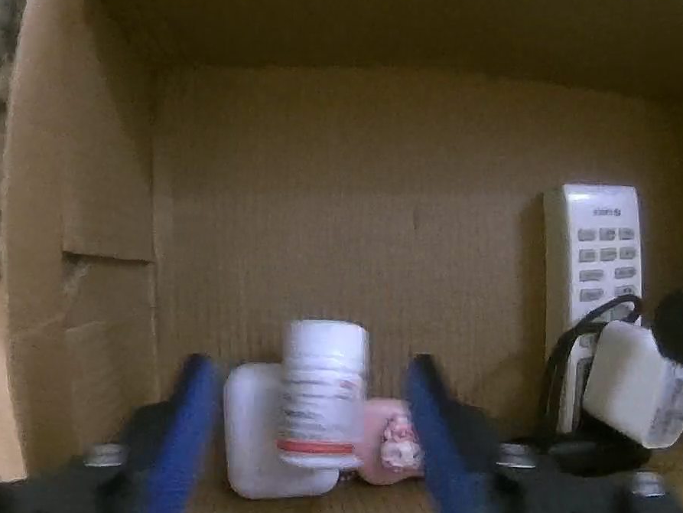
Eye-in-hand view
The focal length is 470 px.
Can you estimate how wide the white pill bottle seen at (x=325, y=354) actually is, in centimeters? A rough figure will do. roughly 3 cm
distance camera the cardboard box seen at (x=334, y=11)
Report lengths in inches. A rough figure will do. 6 in, roughly.
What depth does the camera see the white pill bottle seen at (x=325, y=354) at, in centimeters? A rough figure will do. The camera is 14 cm from the white pill bottle seen at (x=325, y=354).
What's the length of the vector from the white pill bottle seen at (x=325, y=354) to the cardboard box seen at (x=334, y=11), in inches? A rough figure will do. About 4 in apart.
